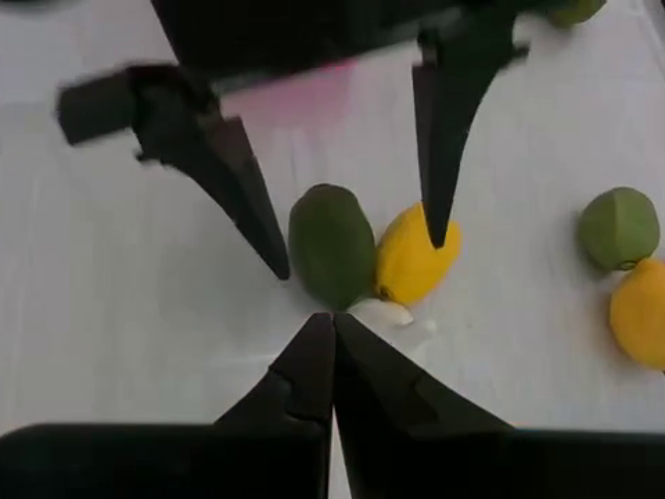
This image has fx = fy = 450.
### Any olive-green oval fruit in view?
Yes.

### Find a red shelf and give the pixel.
I can't see the red shelf here.

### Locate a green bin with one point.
There isn't a green bin in this view.

